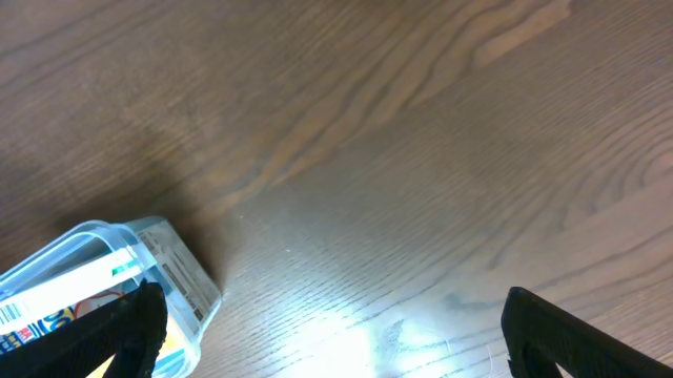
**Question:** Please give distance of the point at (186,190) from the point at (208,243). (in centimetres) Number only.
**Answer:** 5.6

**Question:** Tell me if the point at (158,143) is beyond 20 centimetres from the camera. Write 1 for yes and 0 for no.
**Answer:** 1

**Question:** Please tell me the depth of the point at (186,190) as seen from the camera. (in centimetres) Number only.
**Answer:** 32.9

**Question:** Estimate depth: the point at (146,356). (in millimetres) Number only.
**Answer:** 86

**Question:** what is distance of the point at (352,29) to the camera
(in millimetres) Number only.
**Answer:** 312

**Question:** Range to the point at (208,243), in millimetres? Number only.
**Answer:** 335

